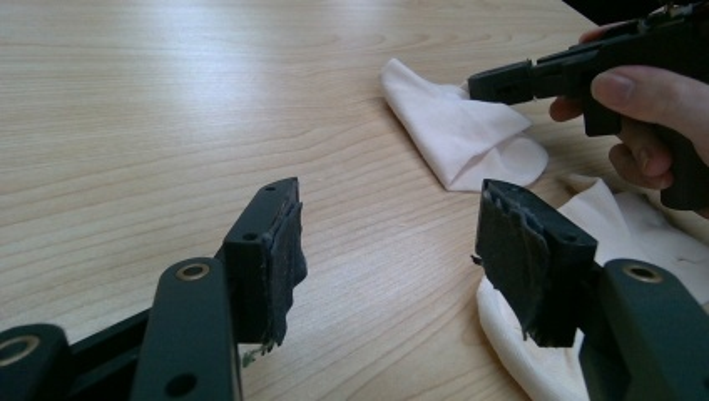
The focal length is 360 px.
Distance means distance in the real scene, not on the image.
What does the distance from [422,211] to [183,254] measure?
11.2cm

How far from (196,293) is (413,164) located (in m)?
0.162

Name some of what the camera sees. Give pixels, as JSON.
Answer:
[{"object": "flat sock", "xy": [522, 343]}]

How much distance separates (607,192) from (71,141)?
0.892 feet

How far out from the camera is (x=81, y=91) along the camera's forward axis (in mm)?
174

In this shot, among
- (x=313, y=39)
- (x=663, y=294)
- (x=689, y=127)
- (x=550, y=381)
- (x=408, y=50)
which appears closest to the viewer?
(x=663, y=294)

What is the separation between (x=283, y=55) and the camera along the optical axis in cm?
24.0

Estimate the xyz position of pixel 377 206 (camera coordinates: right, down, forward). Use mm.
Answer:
(11, 3, 180)

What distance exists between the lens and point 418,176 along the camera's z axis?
0.665 ft

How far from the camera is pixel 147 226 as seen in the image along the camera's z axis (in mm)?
141

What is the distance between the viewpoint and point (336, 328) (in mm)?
137

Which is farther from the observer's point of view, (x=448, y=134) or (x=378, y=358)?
(x=448, y=134)

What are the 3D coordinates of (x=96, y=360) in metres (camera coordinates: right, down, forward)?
(-0.044, 0.027, 0.061)

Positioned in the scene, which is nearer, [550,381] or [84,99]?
[550,381]

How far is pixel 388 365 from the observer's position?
0.134 meters

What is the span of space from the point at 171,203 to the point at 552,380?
0.536 feet

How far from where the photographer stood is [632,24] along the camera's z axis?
0.205 metres

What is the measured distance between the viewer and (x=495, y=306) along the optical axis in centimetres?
14.6
